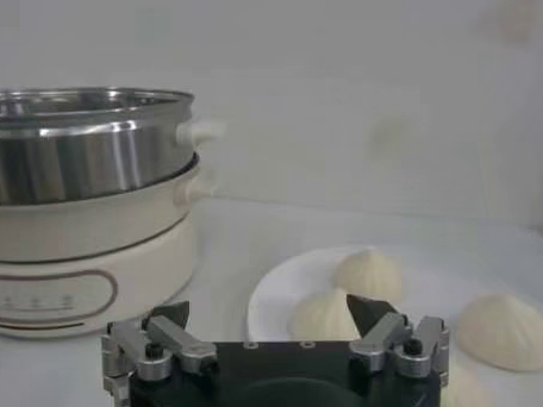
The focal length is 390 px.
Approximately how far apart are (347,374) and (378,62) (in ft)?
1.95

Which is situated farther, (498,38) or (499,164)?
(499,164)

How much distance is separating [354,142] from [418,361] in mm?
580

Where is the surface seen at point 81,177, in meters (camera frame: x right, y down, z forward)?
(-0.164, -0.022, 0.329)

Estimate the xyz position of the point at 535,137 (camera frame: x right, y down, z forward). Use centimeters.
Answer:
(41.7, -10.4, 64.1)

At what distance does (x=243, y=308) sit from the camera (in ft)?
1.46

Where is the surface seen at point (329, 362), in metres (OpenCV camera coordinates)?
(0.022, 0.061, 0.150)

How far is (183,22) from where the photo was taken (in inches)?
27.46

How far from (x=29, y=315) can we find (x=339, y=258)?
0.36 meters

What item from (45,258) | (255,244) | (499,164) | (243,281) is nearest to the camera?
(45,258)

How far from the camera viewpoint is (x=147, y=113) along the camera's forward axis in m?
0.36

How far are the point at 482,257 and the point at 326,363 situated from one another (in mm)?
521

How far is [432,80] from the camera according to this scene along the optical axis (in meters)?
0.64

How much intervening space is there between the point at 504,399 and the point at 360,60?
509 millimetres

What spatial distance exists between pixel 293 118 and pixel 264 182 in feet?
0.43

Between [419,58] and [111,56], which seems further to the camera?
[111,56]

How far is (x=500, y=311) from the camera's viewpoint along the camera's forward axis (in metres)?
0.38

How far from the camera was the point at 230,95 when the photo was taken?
0.72 metres

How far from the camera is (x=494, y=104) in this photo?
0.63 metres

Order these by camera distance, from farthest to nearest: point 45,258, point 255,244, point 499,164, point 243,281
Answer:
point 499,164 > point 255,244 > point 243,281 > point 45,258

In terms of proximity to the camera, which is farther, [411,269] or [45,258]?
[411,269]

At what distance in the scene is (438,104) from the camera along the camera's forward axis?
0.65m

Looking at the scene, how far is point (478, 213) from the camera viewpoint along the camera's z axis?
700 millimetres
